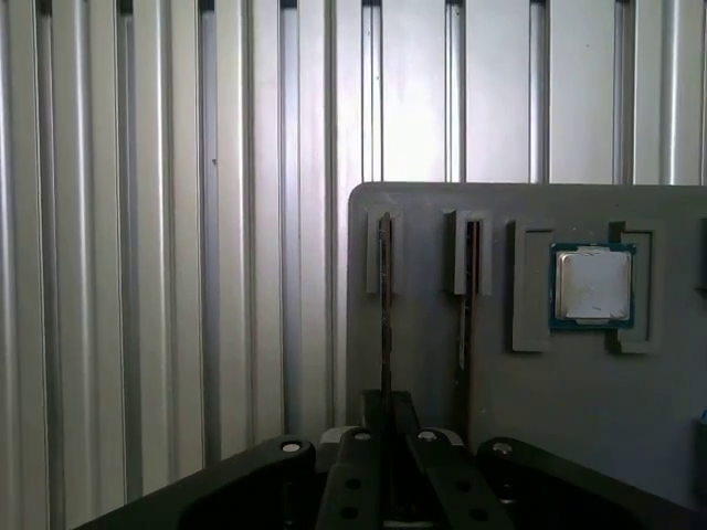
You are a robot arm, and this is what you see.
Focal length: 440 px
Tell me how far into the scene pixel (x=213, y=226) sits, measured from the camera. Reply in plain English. Along the camera's viewing axis, pixel (x=213, y=226) is 209 mm out.
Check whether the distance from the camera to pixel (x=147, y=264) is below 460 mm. yes
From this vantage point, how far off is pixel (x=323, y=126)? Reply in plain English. From the lens, pixel (x=323, y=126) is about 206 mm away.
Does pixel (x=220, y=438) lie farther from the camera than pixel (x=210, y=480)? yes
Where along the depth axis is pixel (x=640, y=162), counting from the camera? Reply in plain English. The distance from the camera to pixel (x=640, y=162) is 200 mm.
